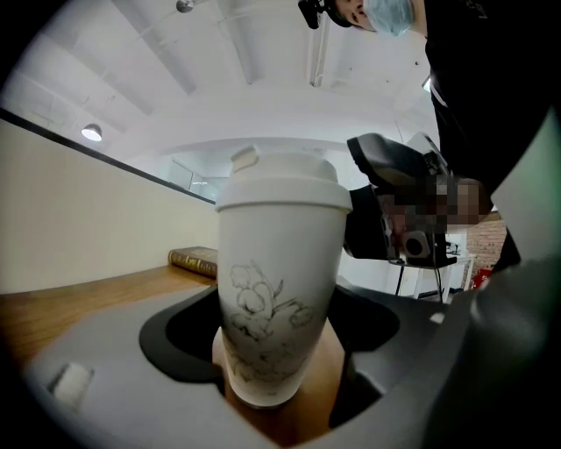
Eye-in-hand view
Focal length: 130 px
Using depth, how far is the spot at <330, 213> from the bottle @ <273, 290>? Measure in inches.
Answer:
Best guess: 2.0 in.
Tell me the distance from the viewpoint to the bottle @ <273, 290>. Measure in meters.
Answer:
About 0.065 m from the camera.
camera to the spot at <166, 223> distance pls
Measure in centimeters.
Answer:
That's 35.5 cm.
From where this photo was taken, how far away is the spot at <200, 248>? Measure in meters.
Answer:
0.478 m, roughly.
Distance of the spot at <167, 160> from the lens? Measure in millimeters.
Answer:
Estimated at 2390 mm.
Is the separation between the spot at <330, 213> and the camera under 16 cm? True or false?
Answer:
True
